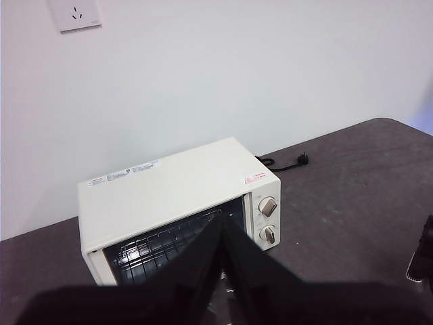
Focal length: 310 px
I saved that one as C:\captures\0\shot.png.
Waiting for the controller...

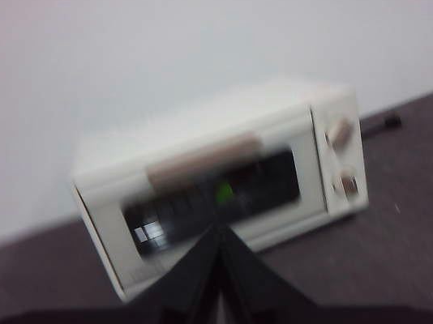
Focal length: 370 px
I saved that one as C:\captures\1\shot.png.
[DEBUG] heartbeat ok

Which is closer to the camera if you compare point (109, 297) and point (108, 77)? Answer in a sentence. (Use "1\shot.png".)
Between point (109, 297) and point (108, 77), the one closer to the camera is point (109, 297).
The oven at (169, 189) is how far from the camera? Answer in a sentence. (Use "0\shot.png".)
Seen from the camera, the oven at (169, 189) lies at a depth of 57.7 cm.
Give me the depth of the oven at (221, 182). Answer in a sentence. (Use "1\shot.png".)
In camera coordinates, the oven at (221, 182) has a depth of 46.0 cm.
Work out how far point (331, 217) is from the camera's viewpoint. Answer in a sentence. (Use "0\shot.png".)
The depth at point (331, 217) is 76.1 cm.
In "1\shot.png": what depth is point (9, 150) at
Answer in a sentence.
The distance from the camera to point (9, 150) is 73.6 cm.
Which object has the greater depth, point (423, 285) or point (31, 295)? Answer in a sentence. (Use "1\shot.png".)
Between point (423, 285) and point (31, 295), the greater distance from the camera belongs to point (31, 295).
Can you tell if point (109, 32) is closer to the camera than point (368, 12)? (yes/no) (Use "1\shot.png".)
yes
